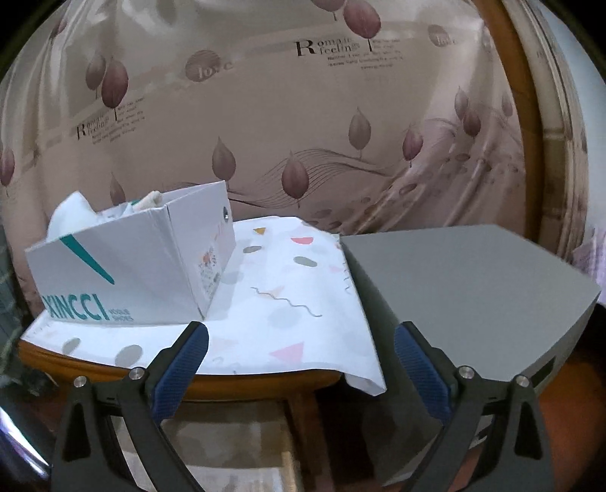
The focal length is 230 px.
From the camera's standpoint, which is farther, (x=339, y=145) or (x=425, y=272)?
(x=339, y=145)

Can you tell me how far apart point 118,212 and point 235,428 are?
17.78 inches

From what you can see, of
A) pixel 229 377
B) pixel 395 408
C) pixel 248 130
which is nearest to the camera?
pixel 229 377

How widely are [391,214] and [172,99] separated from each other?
55.1 cm

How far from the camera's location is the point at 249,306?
0.23 m

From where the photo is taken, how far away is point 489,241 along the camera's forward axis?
0.40 meters

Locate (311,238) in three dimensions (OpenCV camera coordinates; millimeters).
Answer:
(16, -32, 400)

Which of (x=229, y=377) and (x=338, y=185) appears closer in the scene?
(x=229, y=377)

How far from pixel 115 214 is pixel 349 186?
0.51 metres

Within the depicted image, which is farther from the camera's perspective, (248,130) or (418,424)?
(248,130)

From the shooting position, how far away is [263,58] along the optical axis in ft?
1.12

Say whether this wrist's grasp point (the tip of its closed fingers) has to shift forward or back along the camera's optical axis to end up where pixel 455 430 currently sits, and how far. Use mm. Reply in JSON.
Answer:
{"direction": "back", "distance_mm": 90}

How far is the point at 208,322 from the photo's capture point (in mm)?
203

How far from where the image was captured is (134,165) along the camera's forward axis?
16.13 inches

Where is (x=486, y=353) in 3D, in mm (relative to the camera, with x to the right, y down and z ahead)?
(177, 92, 157)

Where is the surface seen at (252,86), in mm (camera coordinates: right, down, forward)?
(-99, -345, 370)

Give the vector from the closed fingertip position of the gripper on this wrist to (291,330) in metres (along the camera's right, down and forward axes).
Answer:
(-0.010, 0.024, 0.059)

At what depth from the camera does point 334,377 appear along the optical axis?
0.16 metres

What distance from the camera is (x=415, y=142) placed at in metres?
0.44

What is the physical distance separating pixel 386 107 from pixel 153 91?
0.51 meters

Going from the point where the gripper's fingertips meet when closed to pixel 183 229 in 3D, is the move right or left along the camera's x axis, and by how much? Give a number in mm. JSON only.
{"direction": "left", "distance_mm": 108}

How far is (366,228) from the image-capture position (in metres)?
0.51

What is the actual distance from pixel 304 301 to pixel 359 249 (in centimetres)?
22.6

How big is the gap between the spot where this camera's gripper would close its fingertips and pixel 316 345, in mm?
52

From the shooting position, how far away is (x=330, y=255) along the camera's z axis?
14.20 inches

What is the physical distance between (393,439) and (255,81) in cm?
65.7

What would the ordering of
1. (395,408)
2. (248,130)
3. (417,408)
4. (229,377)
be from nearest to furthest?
1. (229,377)
2. (417,408)
3. (395,408)
4. (248,130)
